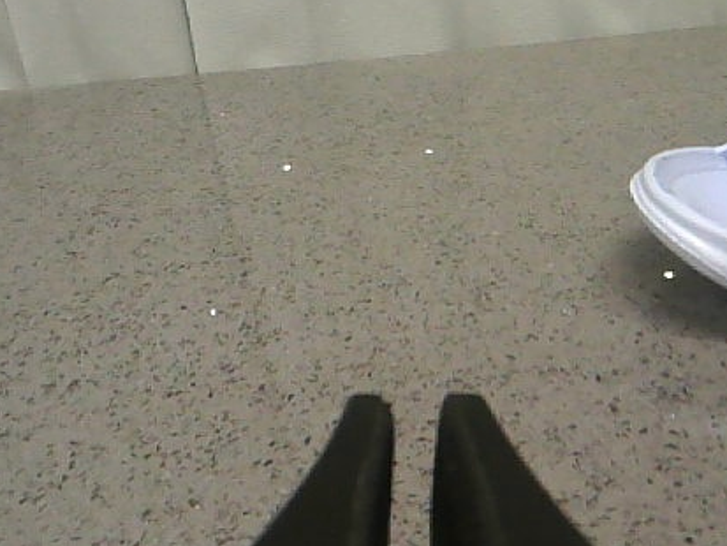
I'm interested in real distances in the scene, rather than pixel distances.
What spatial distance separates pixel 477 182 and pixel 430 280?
0.090 metres

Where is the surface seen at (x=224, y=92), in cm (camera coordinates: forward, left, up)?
(57.0, 9.1, 11.9)

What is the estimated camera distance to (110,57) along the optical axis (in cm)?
61.8

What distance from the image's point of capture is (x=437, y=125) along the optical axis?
0.472m

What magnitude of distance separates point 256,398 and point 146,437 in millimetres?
33

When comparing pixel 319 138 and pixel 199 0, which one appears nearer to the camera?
pixel 319 138

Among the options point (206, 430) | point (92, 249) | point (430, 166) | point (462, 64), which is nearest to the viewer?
point (206, 430)

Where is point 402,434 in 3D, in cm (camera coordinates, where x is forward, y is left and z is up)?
(25.2, -1.1, -4.6)

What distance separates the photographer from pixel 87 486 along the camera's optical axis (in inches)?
9.90

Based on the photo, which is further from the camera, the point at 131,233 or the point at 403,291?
the point at 131,233

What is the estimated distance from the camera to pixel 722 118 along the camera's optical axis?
0.432 meters

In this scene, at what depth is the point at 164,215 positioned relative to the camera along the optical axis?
0.408 meters

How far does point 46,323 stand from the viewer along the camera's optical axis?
0.333m

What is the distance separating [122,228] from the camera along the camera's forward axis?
15.82 inches

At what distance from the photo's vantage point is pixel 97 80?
0.628 meters

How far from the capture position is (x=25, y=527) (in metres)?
0.241

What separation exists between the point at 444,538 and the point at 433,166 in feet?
1.084

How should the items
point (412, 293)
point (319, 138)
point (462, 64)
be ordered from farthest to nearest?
point (462, 64), point (319, 138), point (412, 293)

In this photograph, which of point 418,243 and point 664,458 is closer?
point 664,458

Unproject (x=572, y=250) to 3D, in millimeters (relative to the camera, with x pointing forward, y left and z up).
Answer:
(332, -81, 8)

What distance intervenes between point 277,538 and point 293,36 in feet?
1.819

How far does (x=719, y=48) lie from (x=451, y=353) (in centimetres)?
36.2

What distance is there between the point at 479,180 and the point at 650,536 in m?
0.218
